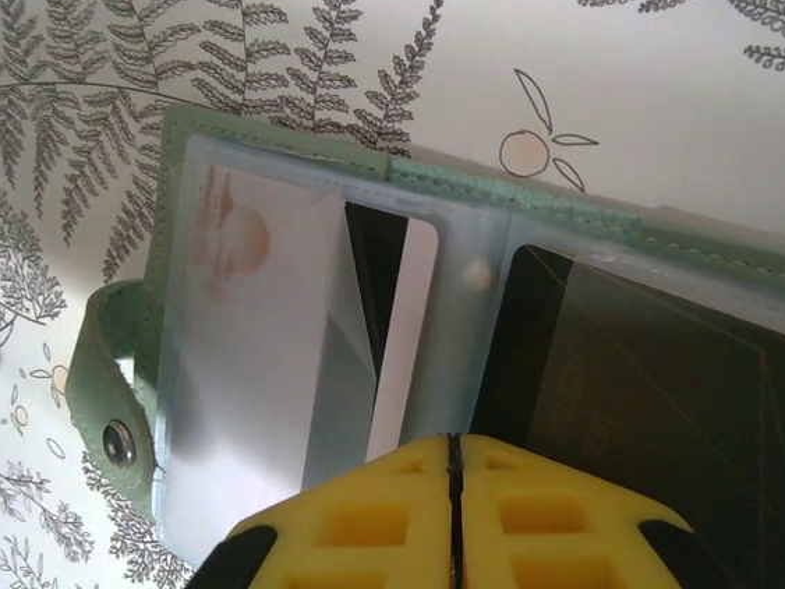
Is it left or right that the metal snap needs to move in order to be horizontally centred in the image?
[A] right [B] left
A
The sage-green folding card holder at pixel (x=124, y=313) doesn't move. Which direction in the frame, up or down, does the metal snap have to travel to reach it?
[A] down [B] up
B
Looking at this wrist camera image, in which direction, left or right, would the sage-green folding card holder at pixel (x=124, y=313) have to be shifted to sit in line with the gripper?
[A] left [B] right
B
